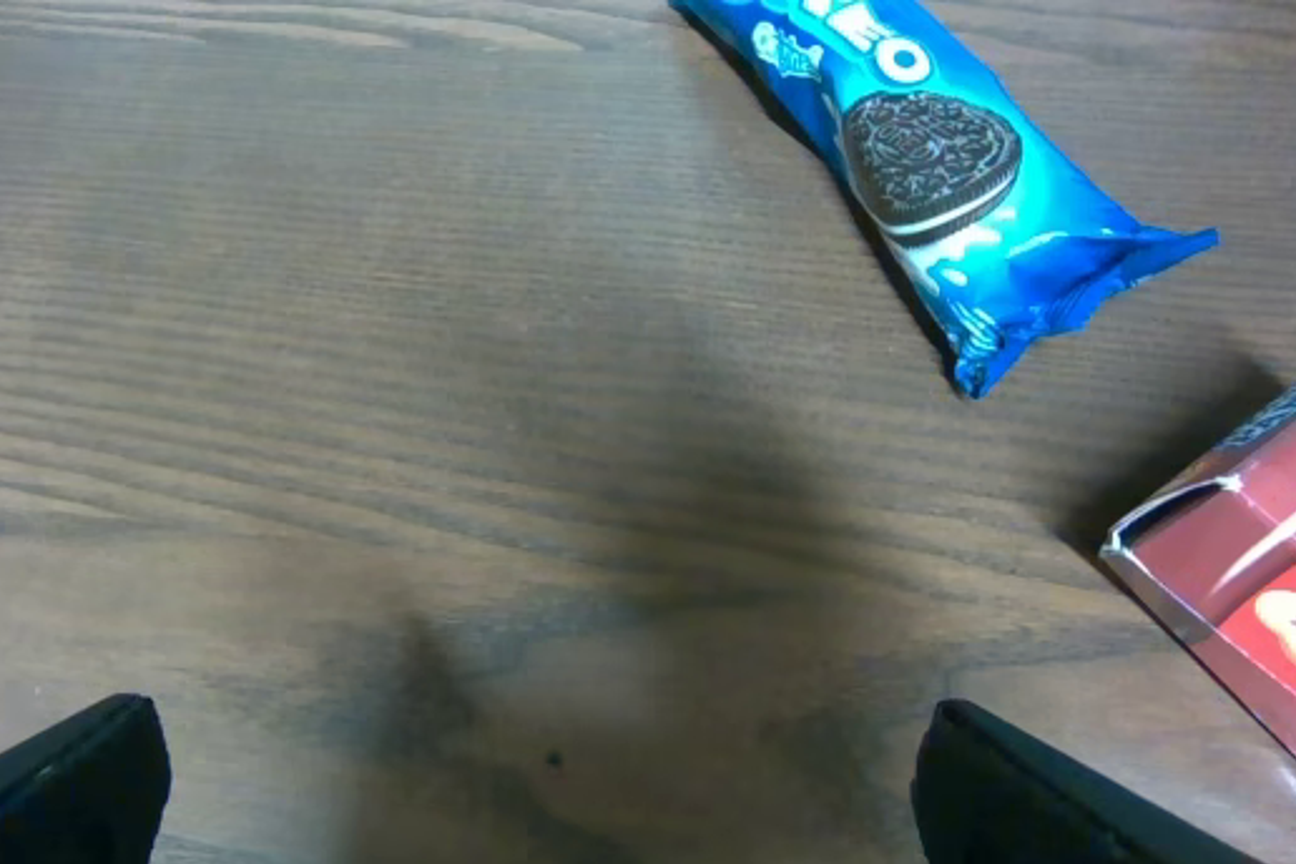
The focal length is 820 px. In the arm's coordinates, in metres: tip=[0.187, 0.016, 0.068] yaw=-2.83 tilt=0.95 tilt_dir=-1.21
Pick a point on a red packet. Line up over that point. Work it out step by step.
Red packet: at (1216, 551)
Where the gripper would land: (551, 804)
Gap right in the picture ≈ 0.122 m
Gap up in the picture ≈ 0.039 m
Picture right, in the arm's axes = (cos(yaw), sin(yaw)) = (cos(-2.83), sin(-2.83)) = (-0.952, -0.307)
Picture up, in the arm's axes = (-sin(yaw), cos(yaw)) = (0.307, -0.952)
Move = gap right × picture right + gap up × picture up = 0.122 × (-0.952, -0.307) + 0.039 × (0.307, -0.952) = (-0.104, -0.075) m
New position = tip + move = (0.187, 0.016) + (-0.104, -0.075) = (0.083, -0.059) m
Distance to move = √((-0.104)² + (-0.075)²) = 0.128 m
Already lined up (within 0.02 m)? 0.128 ≥ 0.02, so no
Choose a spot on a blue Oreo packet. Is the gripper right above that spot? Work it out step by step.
Blue Oreo packet: at (1015, 247)
Where the gripper would land: (551, 804)
Gap right in the picture ≈ 0.106 m
Gap up in the picture ≈ 0.112 m
Picture right, in the arm's axes = (cos(yaw), sin(yaw)) = (cos(-2.83), sin(-2.83)) = (-0.952, -0.307)
Picture up, in the arm's axes = (-sin(yaw), cos(yaw)) = (0.307, -0.952)
Move = gap right × picture right + gap up × picture up = 0.106 × (-0.952, -0.307) + 0.112 × (0.307, -0.952) = (-0.067, -0.139) m
New position = tip + move = (0.187, 0.016) + (-0.067, -0.139) = (0.120, -0.123) m
Distance to move = √((-0.067)² + (-0.139)²) = 0.154 m
Lined up (within 0.02 m)? 0.154 ≥ 0.02, so no
